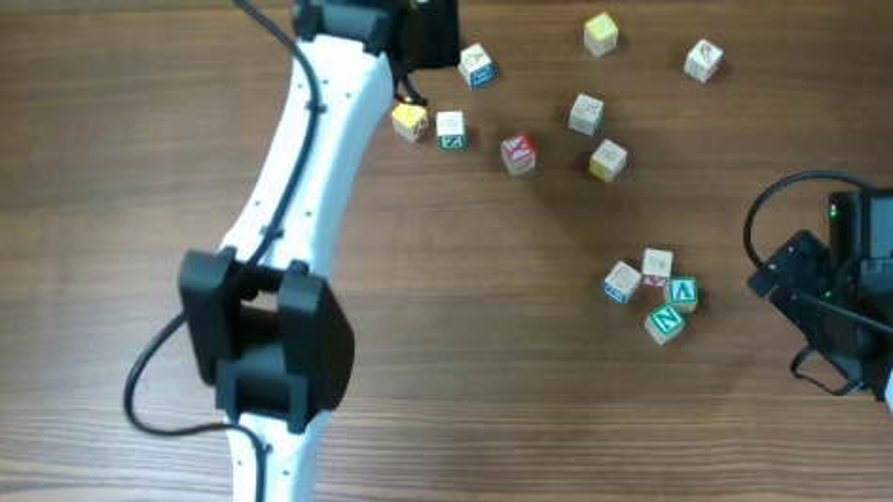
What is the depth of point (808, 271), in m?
0.73
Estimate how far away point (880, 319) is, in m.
0.56
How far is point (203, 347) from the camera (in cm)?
57.8
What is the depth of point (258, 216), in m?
0.56
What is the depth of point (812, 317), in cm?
71.9
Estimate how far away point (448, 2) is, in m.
0.78
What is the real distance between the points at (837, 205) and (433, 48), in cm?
38.6
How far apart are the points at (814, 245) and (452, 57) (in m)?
0.37
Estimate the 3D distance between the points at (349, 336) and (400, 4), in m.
0.24
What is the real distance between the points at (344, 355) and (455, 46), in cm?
33.9
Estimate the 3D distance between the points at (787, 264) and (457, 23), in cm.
36.5
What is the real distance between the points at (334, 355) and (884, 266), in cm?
38.8
